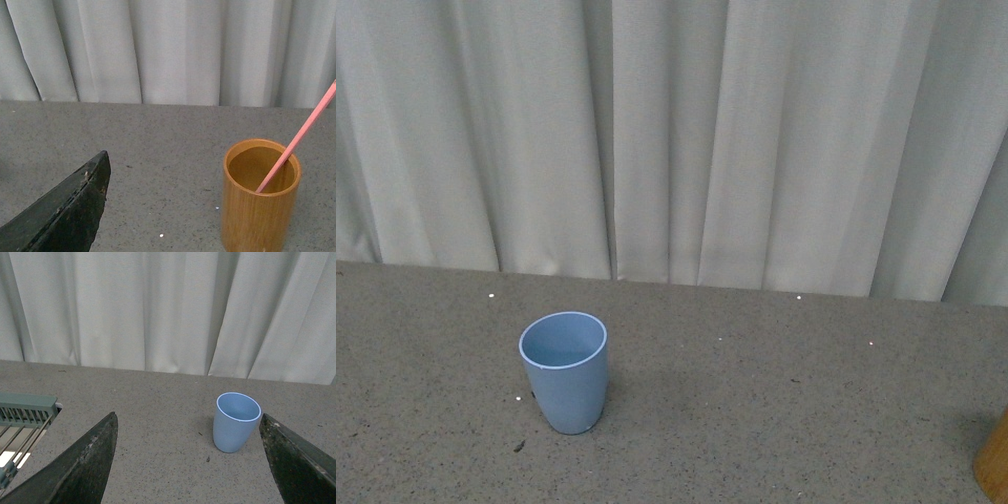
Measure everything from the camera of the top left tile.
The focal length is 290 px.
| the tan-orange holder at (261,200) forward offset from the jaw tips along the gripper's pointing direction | 12 centimetres. |
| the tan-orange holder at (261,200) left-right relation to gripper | Right. |
